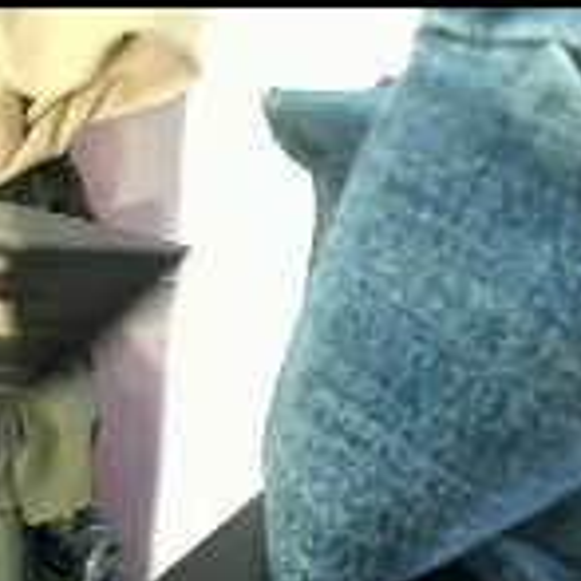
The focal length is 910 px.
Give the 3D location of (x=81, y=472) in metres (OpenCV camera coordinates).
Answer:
(-0.164, 0.142, 0.693)

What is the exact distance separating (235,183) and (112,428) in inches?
9.25

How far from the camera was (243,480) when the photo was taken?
23.94 inches

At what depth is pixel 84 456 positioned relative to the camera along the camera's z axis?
69.6 cm

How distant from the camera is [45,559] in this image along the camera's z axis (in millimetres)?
724

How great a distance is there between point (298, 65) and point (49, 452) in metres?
0.34

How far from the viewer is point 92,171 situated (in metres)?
0.75

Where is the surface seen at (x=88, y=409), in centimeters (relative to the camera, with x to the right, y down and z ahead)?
(-16.0, 9.4, 70.8)

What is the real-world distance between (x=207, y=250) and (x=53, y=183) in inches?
5.65

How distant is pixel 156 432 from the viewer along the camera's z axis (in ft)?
2.23

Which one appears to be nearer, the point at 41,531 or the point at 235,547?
the point at 235,547

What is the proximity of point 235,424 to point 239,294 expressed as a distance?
89 millimetres

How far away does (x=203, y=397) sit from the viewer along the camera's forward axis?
64.2 cm

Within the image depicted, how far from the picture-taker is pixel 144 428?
2.276 ft

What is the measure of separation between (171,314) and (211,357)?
5.6 cm

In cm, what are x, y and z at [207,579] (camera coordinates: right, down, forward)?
(-1.1, 4.0, 12.2)

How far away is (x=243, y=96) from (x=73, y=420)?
0.27m

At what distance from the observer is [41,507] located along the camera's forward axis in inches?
27.20

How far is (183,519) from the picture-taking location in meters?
0.66

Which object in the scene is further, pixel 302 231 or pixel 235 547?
pixel 302 231
